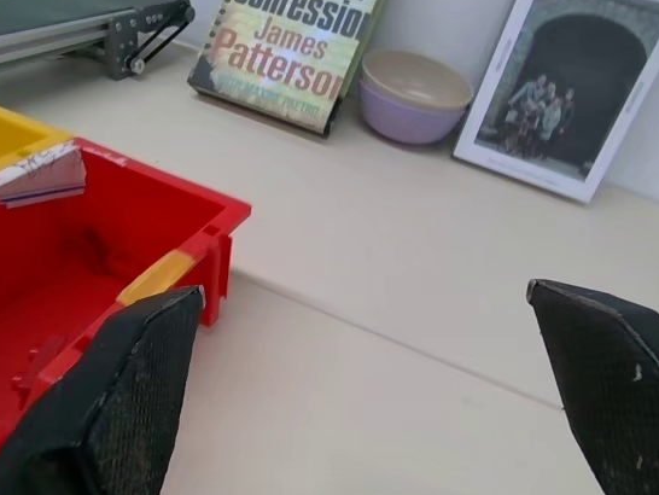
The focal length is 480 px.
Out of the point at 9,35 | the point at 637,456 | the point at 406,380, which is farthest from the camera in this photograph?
the point at 9,35

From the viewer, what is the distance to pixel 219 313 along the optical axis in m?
0.31

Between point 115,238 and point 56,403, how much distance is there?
0.27 metres

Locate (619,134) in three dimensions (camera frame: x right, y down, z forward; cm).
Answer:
(32.2, -12.6, 53.1)

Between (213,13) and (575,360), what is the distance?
0.70 meters

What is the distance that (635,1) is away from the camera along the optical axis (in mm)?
495

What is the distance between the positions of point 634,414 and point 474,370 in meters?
0.26

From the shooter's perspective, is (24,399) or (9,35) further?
(9,35)

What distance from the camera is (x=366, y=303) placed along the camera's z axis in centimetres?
34.6

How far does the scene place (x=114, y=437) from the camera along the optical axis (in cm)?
6.2

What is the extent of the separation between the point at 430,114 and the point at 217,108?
0.24 m

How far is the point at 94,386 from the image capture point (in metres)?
0.06

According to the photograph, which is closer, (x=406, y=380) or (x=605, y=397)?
(x=605, y=397)

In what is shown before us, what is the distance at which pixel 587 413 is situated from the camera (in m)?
0.08

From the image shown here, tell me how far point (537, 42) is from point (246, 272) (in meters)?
0.41

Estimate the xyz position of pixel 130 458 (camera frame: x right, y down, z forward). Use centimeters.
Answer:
(-2.8, 3.0, 6.6)

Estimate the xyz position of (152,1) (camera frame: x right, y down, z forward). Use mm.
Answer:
(-215, -299, 571)

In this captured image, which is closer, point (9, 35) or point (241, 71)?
point (9, 35)

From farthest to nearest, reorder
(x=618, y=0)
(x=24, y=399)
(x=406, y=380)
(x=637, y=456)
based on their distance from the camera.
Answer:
(x=618, y=0) → (x=406, y=380) → (x=24, y=399) → (x=637, y=456)

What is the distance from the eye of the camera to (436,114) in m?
0.52

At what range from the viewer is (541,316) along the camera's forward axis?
10.2cm

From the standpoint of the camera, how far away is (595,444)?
80mm
